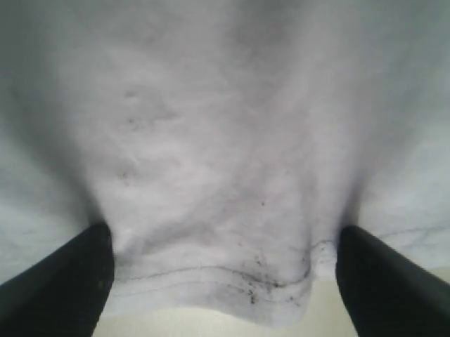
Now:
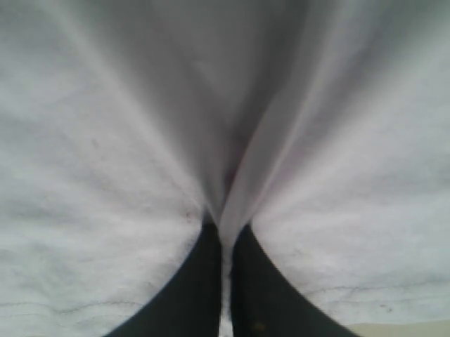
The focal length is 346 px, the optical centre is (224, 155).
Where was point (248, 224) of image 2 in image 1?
moved
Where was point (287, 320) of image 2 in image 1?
on the gripper
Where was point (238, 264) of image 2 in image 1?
on the gripper
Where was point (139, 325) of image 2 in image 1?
on the gripper
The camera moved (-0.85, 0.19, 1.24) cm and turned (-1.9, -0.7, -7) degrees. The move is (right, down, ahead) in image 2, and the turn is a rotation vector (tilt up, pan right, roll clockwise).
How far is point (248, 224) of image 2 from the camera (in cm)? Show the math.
Same point in image 1: it moved, so can't triangulate
Depth by eye ≈ 11.3 cm
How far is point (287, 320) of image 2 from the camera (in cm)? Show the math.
Same point in image 1: it moves with the camera, so can't triangulate
Depth by eye ≈ 6.6 cm
